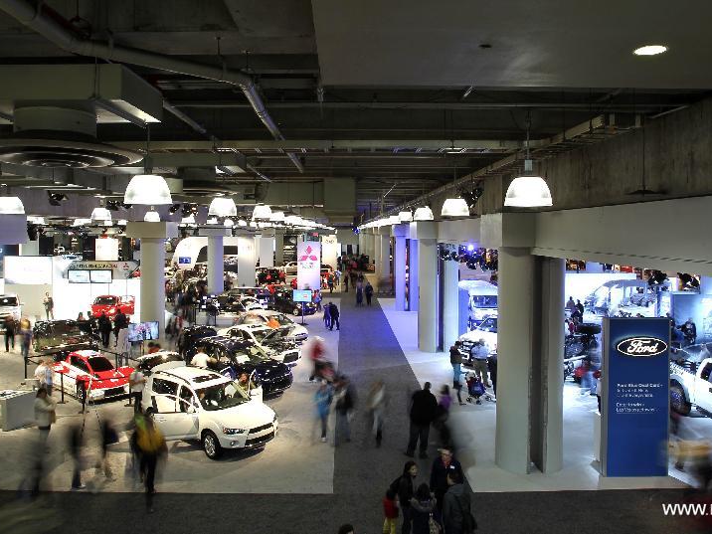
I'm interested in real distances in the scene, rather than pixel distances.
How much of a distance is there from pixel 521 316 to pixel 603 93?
4.46m

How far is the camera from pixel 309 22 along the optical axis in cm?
483

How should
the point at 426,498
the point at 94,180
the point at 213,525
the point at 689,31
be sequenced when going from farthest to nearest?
the point at 94,180 > the point at 213,525 > the point at 426,498 > the point at 689,31

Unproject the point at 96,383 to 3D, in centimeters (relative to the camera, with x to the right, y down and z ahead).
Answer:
(-655, 294, 1563)

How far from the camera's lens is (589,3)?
103 inches

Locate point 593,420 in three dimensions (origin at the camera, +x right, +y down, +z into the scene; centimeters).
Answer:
(553, 357, 1417)

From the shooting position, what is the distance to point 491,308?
25083 mm

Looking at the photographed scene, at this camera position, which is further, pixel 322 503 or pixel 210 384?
pixel 210 384

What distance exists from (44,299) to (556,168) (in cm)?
2560

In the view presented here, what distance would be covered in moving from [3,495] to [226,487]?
3.57 metres

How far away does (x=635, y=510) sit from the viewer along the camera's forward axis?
931 centimetres

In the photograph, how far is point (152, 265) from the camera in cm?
2562

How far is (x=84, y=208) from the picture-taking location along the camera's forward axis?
2253 cm

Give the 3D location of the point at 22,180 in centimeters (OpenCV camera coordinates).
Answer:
(-630, -163, 1170)

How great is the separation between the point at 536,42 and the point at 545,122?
6.72 metres

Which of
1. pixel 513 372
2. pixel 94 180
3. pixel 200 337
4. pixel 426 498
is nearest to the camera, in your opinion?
pixel 426 498

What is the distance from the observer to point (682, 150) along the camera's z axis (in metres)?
6.99

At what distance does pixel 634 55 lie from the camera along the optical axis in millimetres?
3373

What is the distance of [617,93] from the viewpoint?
7439 mm

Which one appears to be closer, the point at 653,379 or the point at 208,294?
the point at 653,379

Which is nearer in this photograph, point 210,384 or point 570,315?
point 210,384

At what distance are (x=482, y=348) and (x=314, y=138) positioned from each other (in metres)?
10.3

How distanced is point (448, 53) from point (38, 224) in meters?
38.9
